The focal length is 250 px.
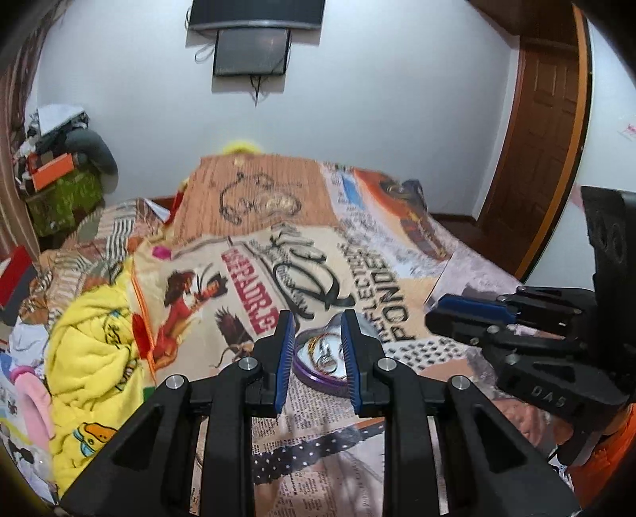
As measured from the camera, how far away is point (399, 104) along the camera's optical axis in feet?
4.339

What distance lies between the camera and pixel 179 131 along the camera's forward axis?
1.130 metres

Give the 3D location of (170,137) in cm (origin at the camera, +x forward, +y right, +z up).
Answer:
(113.0, -88.3, 70.7)

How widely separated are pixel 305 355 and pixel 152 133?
1537mm

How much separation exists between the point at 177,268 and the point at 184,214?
0.184 meters

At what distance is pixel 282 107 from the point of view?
1216mm

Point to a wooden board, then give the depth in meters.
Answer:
(254, 195), 0.644 meters

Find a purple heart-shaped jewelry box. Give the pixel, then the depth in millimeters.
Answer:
[318, 368], 229 millimeters

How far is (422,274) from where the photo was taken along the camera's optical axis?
40.4cm

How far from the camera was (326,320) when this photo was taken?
31.4cm

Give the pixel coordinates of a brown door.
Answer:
(545, 131)

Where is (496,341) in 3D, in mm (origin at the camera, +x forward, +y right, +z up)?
(97, 93, -44)

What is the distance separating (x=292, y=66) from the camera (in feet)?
3.496

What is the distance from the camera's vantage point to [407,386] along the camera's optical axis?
6.8cm

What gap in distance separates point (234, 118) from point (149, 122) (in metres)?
0.544

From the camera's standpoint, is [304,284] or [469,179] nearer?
[304,284]

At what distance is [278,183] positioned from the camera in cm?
71.0

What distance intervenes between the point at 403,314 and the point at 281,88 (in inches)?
53.36

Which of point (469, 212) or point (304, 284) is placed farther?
point (469, 212)

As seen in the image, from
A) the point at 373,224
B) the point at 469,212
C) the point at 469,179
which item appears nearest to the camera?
the point at 373,224
